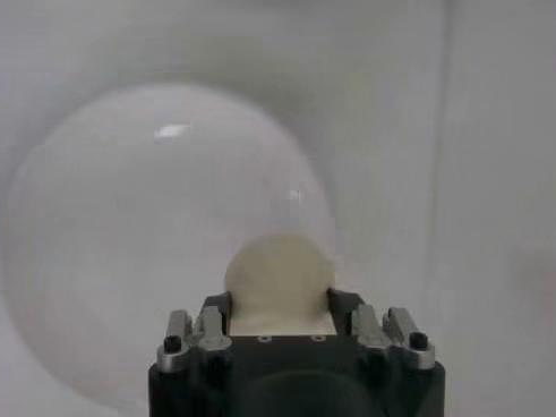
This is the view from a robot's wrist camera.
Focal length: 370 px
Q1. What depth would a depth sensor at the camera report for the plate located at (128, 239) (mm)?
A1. 353 mm.

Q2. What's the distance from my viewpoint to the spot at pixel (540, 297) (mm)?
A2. 570 mm.

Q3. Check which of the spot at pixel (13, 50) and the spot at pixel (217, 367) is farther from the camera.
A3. The spot at pixel (13, 50).

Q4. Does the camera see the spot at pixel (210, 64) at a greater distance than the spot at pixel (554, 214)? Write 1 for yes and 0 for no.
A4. 0

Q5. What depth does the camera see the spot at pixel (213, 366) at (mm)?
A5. 143 mm.

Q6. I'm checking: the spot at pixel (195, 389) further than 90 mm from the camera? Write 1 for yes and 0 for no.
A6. 1

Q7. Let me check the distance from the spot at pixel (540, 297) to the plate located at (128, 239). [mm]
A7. 593 mm.

